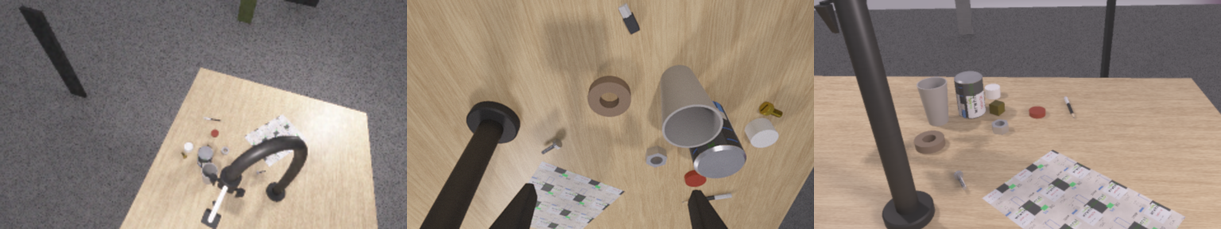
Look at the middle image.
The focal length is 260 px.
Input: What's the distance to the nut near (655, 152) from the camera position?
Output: 50.4cm
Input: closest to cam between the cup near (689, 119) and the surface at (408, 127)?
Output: the cup near (689, 119)
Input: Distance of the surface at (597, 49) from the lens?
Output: 38.5cm
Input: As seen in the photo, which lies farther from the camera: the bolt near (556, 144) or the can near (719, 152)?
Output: the bolt
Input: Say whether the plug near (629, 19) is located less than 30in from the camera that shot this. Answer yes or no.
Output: yes
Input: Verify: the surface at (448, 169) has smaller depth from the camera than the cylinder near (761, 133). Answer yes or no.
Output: no
